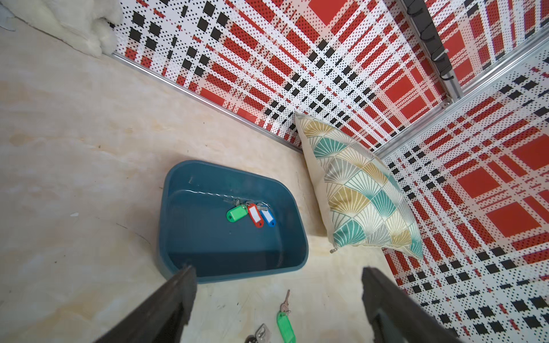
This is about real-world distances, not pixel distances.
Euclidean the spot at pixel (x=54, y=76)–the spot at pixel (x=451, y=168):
1009 millimetres
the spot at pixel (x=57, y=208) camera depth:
221 millimetres
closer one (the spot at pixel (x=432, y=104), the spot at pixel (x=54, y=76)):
The spot at pixel (x=54, y=76)
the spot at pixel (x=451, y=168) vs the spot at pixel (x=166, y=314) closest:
The spot at pixel (x=166, y=314)
